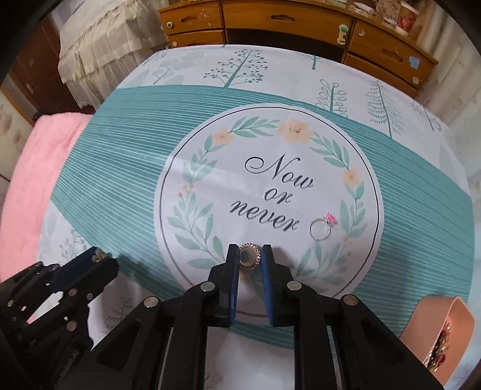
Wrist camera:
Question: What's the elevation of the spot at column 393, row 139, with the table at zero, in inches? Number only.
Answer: 0.0

